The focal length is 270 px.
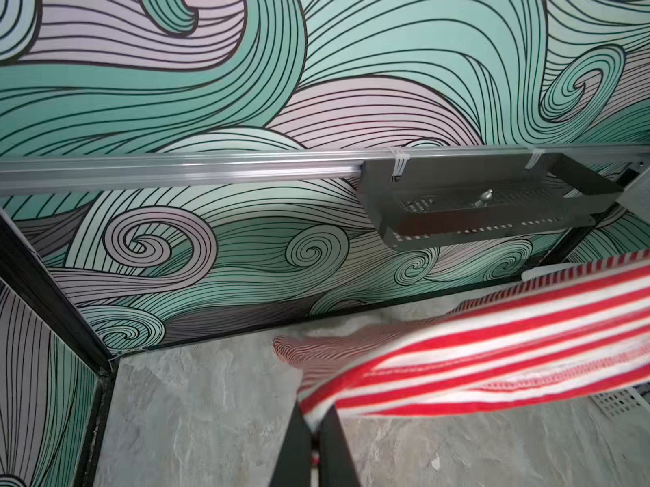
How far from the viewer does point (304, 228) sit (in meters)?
0.52

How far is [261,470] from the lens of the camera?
1.458 feet

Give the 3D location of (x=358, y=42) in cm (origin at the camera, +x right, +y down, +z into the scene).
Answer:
(3.9, -22.7, 34.0)

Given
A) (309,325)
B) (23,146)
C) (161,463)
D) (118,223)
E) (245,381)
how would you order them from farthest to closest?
(309,325)
(245,381)
(161,463)
(118,223)
(23,146)

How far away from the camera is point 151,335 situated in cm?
55.2

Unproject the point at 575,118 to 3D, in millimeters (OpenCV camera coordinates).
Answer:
(465, -217, 542)

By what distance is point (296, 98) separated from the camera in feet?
1.17

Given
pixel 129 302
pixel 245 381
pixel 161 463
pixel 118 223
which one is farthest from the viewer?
pixel 245 381

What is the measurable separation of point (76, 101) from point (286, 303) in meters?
0.48

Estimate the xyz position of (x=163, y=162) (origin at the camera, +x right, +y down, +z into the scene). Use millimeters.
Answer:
(-203, -94, 333)

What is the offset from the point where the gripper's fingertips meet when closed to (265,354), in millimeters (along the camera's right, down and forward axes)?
(-124, 173, 487)

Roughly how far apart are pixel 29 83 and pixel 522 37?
0.60 m

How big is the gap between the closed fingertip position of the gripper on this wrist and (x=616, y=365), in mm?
151

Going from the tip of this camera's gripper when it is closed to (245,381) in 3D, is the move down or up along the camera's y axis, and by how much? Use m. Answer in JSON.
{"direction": "down", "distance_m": 0.208}

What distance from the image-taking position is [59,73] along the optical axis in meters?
0.26

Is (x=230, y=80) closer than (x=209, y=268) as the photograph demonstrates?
Yes

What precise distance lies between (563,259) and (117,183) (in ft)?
3.65

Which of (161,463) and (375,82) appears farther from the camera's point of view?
(161,463)

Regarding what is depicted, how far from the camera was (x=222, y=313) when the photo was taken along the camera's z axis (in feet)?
1.91

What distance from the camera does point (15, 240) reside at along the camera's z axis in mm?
342

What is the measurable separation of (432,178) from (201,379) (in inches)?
21.90

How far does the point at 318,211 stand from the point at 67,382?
501mm

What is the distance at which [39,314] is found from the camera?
0.38 m

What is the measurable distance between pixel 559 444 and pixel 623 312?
0.64 m

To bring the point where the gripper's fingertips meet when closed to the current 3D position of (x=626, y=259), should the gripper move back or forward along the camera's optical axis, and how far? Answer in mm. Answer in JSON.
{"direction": "forward", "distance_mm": 33}

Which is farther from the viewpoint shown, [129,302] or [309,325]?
[309,325]

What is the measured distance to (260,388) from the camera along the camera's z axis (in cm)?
53.2
